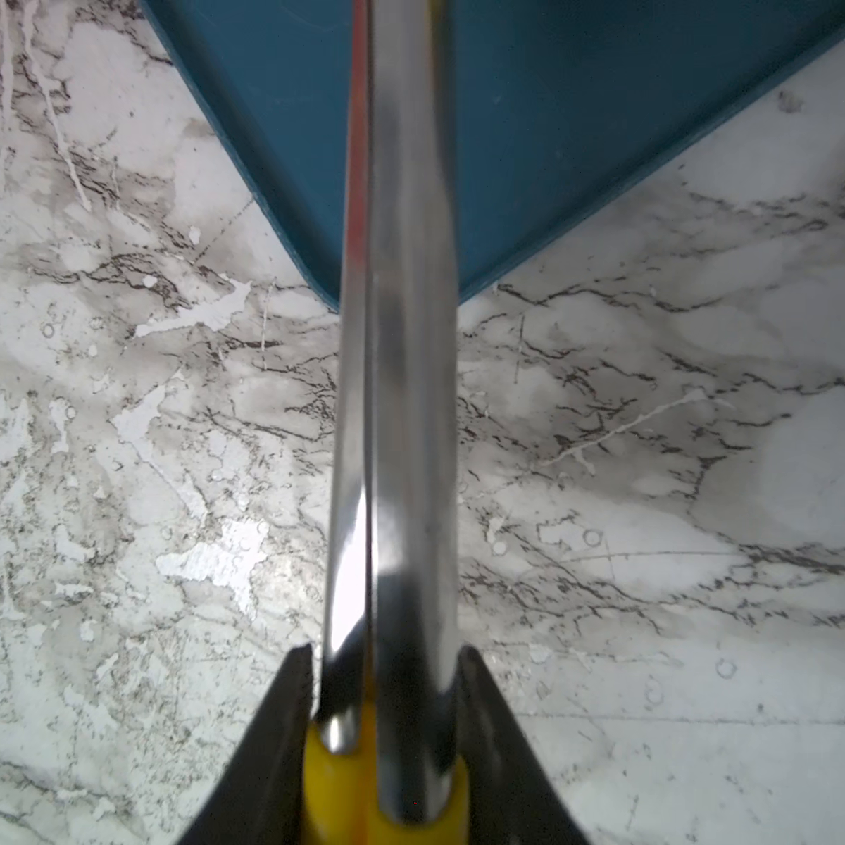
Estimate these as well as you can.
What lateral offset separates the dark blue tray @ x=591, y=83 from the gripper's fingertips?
Right by 5.8 cm.
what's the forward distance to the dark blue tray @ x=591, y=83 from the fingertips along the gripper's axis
Roughly 9.8 cm.
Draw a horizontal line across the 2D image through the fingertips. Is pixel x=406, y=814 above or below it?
Below.
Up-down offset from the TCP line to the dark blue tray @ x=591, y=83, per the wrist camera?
Up by 10.5 cm.
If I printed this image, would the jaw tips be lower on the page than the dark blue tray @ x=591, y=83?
Yes.
